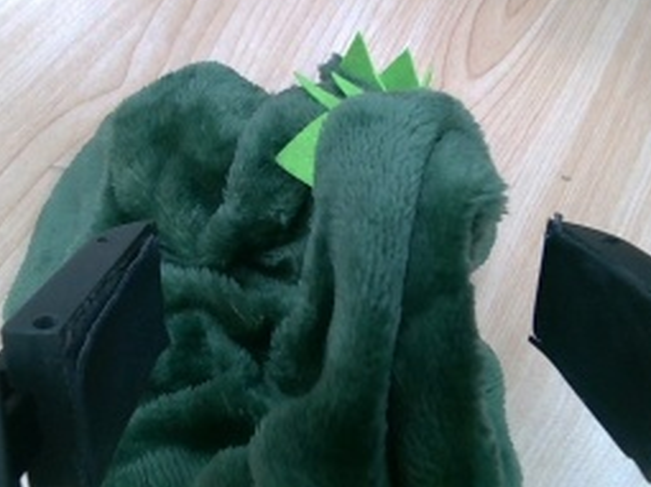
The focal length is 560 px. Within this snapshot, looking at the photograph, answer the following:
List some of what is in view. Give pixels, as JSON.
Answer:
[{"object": "green plush toy", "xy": [325, 302]}]

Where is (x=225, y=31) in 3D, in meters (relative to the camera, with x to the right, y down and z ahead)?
(-0.041, -0.087, 0.223)

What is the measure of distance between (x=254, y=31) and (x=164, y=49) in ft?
0.122

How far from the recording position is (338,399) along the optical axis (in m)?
0.079

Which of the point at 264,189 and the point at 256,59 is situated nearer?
the point at 264,189

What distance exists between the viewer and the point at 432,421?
3.59 inches

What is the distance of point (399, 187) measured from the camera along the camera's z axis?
0.084m

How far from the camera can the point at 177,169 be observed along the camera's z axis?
0.138m

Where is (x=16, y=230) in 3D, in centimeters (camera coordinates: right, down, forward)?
(-10.8, -0.4, 18.7)

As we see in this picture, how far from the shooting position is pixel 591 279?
3.43 inches

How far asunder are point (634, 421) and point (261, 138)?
0.084 m

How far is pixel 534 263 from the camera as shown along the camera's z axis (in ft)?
0.659

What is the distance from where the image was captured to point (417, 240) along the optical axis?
0.086 metres

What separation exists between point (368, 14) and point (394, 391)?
7.33 inches

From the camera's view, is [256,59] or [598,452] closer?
[598,452]

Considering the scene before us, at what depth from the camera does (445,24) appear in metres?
0.234

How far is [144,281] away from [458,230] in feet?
0.164

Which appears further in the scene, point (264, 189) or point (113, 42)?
point (113, 42)
